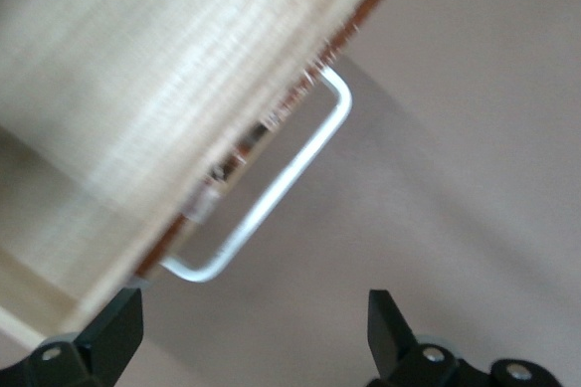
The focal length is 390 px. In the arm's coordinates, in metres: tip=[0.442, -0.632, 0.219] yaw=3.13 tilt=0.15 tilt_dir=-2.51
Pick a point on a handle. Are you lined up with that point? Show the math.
Handle: pixel (193, 272)
Spot straight below the gripper: (243, 226)
Error right in the image ~ -0.036 m
Error up in the image ~ -0.006 m
Image right, in the arm's axes = (cos(yaw), sin(yaw)) = (cos(3.13), sin(3.13)) = (-1.000, 0.012)
Image up, in the arm's axes = (-sin(yaw), cos(yaw)) = (-0.012, -1.000)
Move = error right * image right + error up * image up = -0.036 * (-1.000, 0.012) + (-0.006) * (-0.012, -1.000) = (0.036, 0.006) m
Target = tip + move = (0.442, -0.632) + (0.036, 0.006) = (0.478, -0.626) m
Distance to move = sqrt(0.036**2 + 0.006**2) = 0.036 m
Lined up (within 0.02 m)? 0.036 >= 0.02, so no
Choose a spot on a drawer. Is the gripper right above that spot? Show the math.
Drawer: pixel (124, 46)
Spot straight below the gripper: (243, 226)
Error right in the image ~ -0.088 m
Error up in the image ~ 0.152 m
Image right, in the arm's axes = (cos(yaw), sin(yaw)) = (cos(3.13), sin(3.13)) = (-1.000, 0.012)
Image up, in the arm's axes = (-sin(yaw), cos(yaw)) = (-0.012, -1.000)
Move = error right * image right + error up * image up = -0.088 * (-1.000, 0.012) + 0.152 * (-0.012, -1.000) = (0.086, -0.153) m
Target = tip + move = (0.442, -0.632) + (0.086, -0.153) = (0.528, -0.785) m
Distance to move = sqrt(0.086**2 + (-0.153)**2) = 0.176 m
Lined up (within 0.02 m)? 0.176 >= 0.02, so no
